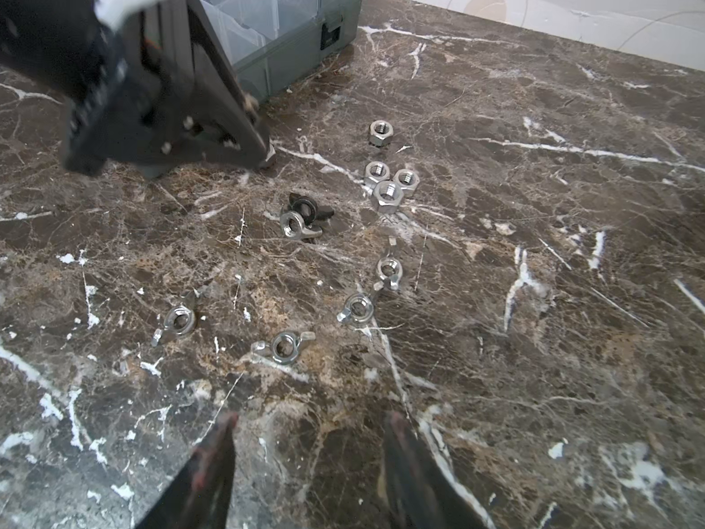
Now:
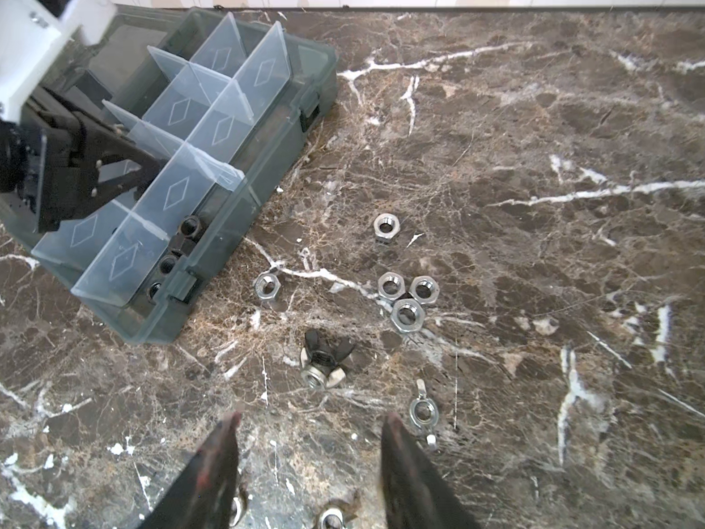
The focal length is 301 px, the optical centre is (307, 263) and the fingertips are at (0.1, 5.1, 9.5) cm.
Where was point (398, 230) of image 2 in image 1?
[391, 135]
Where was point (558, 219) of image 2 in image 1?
[524, 158]
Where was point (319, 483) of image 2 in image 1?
[277, 315]
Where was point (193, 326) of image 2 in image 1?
[179, 173]
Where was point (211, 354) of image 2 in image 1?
[192, 197]
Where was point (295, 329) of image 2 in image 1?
[280, 192]
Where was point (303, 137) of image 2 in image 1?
[319, 54]
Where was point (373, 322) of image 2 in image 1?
[355, 200]
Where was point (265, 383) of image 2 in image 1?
[242, 229]
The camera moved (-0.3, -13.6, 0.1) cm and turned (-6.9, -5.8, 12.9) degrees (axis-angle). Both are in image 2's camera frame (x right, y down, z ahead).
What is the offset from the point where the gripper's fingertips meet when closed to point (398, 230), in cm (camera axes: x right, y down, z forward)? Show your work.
In image 1: (391, 135)
Lens distortion: small
With the camera's turn undone = (391, 135) rotated by (6.9, 5.8, -12.9) degrees = (393, 64)
Disparity in y = 64 - 230 = -166 px
Pixels from centre = 64 - 263 = -199 px
Depth = (focal length * move down - pixels from centre * move ahead) / disparity = (301 * (-13.6) - (-199) * 0.1) / (-166) = (-4093.6 - (-19.9)) / (-166) = -4073.7 / (-166) = 24.5 cm
Right of the camera ~ 7.4 cm
Down from the camera ~ -2.5 cm
Offset = (right, down, depth) - fingertips = (7.4, -2.5, 24.5) - (0.1, 5.1, 9.5) = (7.3, -7.6, 15.0) cm
If I closed now, would that point be between the fingertips? no
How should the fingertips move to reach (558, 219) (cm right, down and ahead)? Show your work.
In image 1: (524, 158)
Lens distortion: small
With the camera's turn undone = (524, 158) rotated by (6.9, 5.8, -12.9) degrees = (552, 47)
Disparity in y = 47 - 219 = -172 px
Pixels from centre = 47 - 263 = -216 px
Depth = (focal length * move down - pixels from centre * move ahead) / disparity = (301 * (-13.6) - (-216) * 0.1) / (-172) = (-4093.6 - (-21.6)) / (-172) = -4072 / (-172) = 23.7 cm
Right of the camera ~ 19.8 cm
Down from the camera ~ -3.2 cm
Offset = (right, down, depth) - fingertips = (19.8, -3.2, 23.7) - (0.1, 5.1, 9.5) = (19.7, -8.3, 14.2) cm
If I closed now, would that point be between the fingertips? no
